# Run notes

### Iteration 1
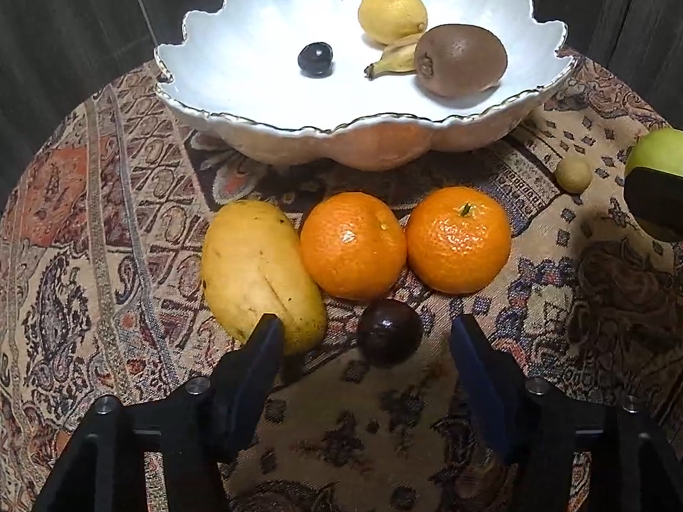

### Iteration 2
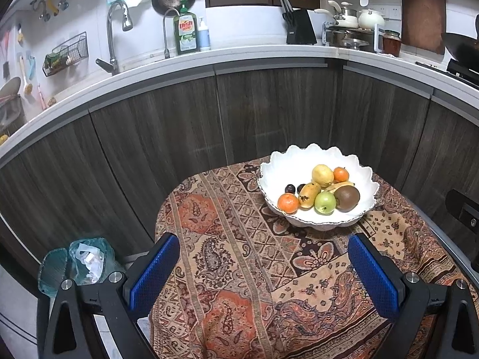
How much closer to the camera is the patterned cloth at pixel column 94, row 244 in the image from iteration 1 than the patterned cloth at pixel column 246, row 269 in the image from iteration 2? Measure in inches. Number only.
7

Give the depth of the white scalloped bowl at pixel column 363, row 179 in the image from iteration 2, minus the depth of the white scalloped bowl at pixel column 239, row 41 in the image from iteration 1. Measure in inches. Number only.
9

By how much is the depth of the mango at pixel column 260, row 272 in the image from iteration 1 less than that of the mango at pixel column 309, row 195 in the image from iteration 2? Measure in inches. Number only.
12

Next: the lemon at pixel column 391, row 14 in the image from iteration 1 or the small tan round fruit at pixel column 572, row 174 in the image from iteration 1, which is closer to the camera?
small tan round fruit

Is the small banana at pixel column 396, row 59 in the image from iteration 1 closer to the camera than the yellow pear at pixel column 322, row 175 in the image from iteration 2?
Yes

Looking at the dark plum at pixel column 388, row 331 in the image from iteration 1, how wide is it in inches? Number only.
1

